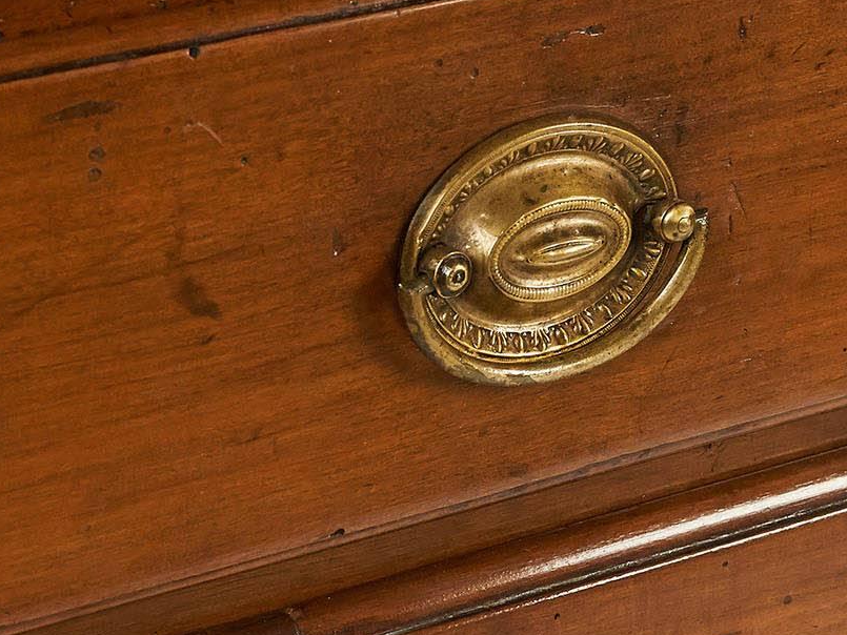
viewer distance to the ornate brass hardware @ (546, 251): 0.77 meters
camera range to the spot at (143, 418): 0.74 meters
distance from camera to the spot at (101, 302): 0.73 meters
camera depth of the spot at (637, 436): 0.82 meters
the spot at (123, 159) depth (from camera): 0.72 meters
